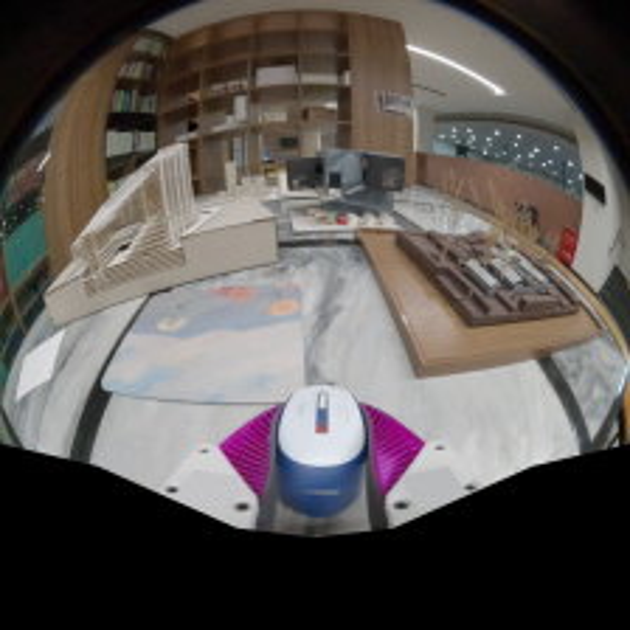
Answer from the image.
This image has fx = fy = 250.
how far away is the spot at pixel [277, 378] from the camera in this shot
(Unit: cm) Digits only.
23.2
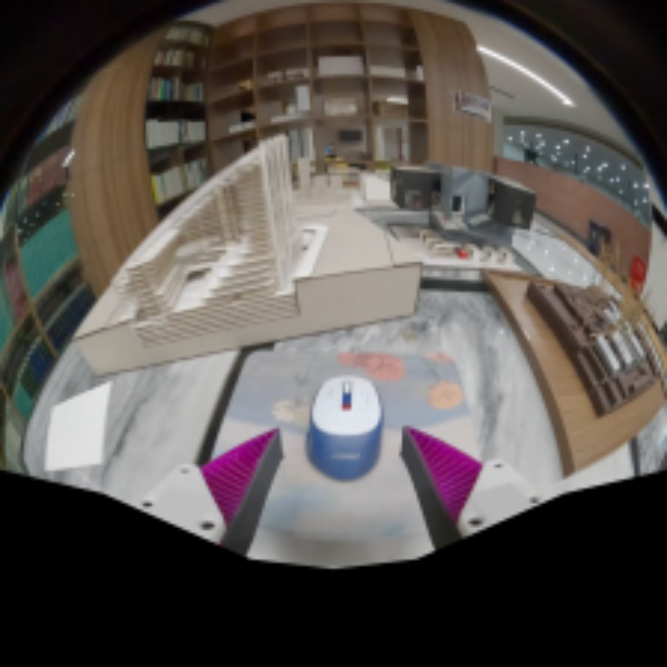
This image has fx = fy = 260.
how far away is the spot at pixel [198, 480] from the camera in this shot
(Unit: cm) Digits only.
8.5
